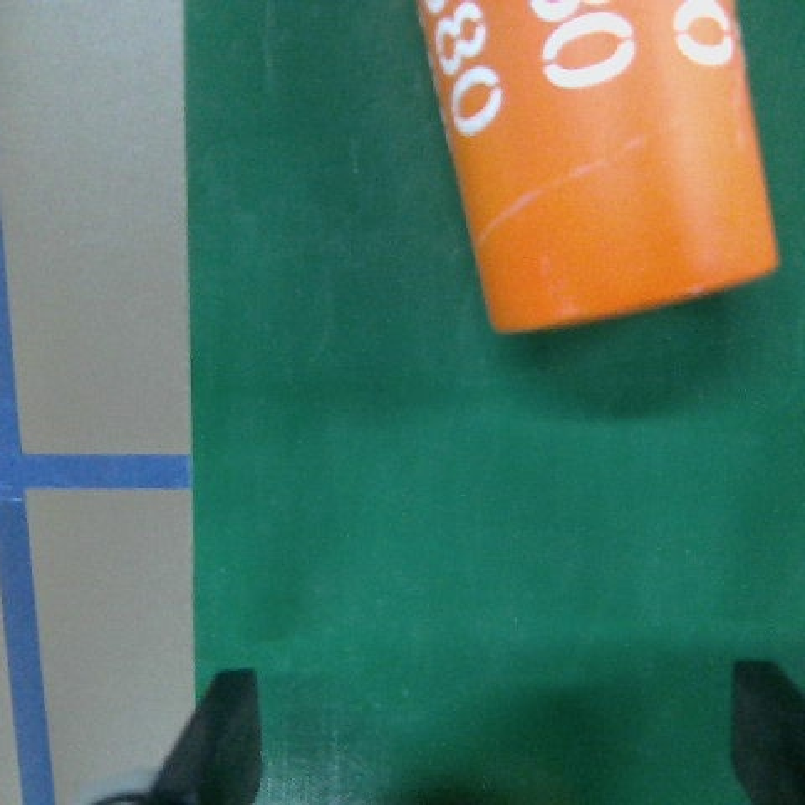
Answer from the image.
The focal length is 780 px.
From the hand camera, give the plain orange cylinder at (599, 116)'s vertical offset from the gripper centerline.
a) down: 10.5 cm
b) up: 10.5 cm
b) up: 10.5 cm
Is the gripper to the left of the plain orange cylinder at (599, 116) in the image?
a) Yes
b) No
a) Yes
Tell me how far into the scene the plain orange cylinder at (599, 116) sits, measured from the camera.
a) 7.0 cm
b) 11.8 cm
c) 4.1 cm
b) 11.8 cm
